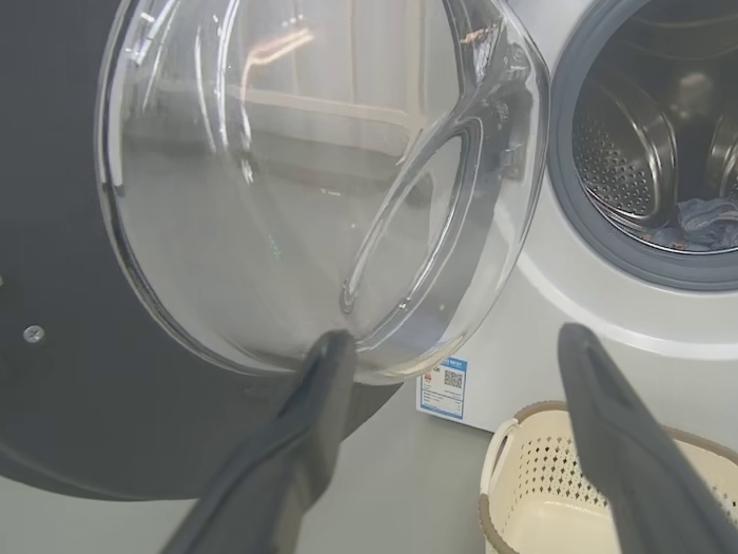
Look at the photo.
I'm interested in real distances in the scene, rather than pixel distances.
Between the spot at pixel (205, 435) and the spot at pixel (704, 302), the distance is 19.3 inches.
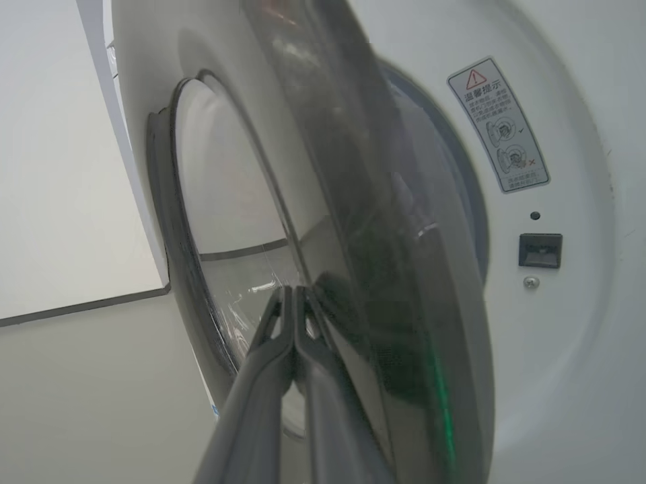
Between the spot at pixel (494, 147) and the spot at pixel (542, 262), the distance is 2.9 inches.
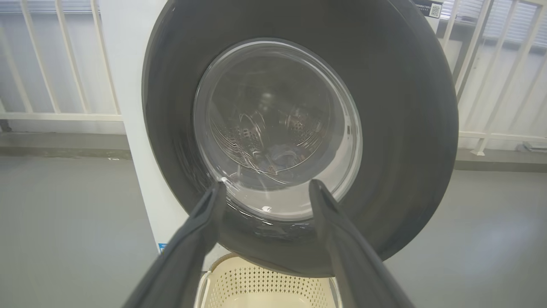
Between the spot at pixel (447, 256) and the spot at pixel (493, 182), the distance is 34.8 inches.
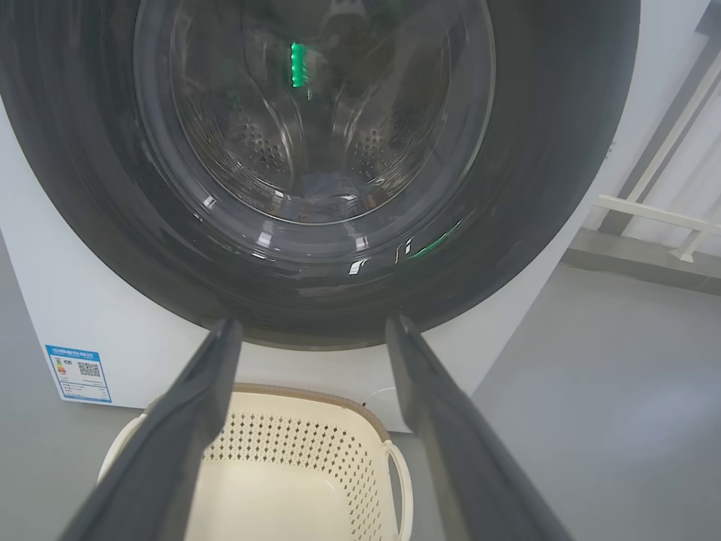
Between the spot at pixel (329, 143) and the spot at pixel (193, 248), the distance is 6.6 inches.
